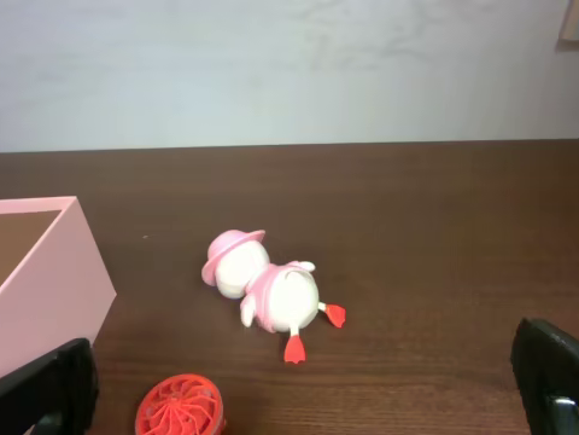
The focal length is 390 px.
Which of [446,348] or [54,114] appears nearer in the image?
[446,348]

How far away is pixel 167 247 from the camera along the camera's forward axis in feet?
1.359

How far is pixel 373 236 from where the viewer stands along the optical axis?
413 mm

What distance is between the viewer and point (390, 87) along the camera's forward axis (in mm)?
566

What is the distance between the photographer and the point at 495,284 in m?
0.347

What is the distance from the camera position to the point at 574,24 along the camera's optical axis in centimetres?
50.4

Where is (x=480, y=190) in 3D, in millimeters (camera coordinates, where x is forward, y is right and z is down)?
(481, 234, -33)

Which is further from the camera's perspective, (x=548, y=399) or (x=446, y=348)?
(x=446, y=348)

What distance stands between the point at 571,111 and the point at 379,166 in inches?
11.87

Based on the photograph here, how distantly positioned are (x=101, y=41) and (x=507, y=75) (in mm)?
574

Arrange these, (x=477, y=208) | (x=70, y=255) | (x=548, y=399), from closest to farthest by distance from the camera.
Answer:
(x=548, y=399), (x=70, y=255), (x=477, y=208)

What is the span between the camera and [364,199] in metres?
0.474

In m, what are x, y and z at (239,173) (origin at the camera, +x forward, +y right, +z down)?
(0.548, -0.070, -0.062)

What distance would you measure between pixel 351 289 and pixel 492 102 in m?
0.401

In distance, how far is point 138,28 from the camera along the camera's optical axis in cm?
53.4

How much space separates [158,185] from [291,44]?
0.874 ft

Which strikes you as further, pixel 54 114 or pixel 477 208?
pixel 54 114

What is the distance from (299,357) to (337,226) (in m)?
0.175

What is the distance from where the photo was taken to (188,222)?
0.452 metres

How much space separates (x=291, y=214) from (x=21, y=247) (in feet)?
0.868

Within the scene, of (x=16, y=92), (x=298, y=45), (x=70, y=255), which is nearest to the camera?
(x=70, y=255)

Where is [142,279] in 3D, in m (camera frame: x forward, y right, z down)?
(0.374, -0.141, 0.060)

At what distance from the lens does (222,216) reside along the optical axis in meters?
0.458
